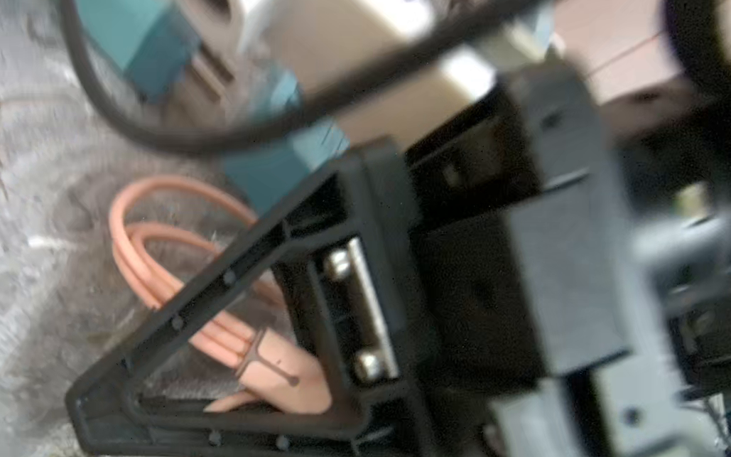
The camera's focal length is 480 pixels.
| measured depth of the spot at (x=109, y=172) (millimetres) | 139 |
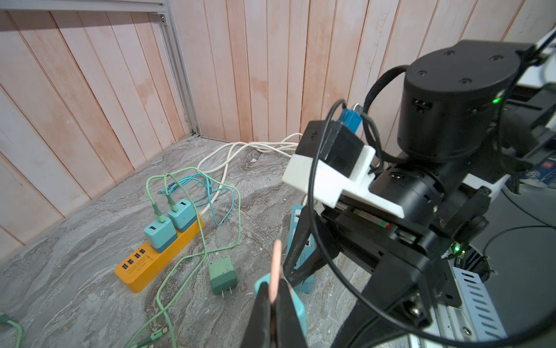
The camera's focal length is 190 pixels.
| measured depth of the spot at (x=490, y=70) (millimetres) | 121 |
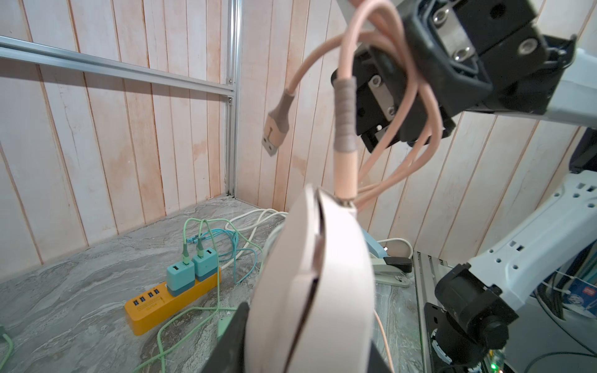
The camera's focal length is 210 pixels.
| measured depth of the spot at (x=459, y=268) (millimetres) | 335 |
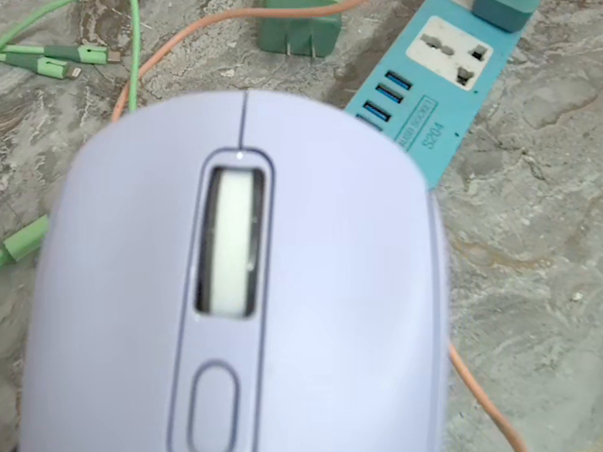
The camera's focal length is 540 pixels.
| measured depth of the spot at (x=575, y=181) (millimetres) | 288 |
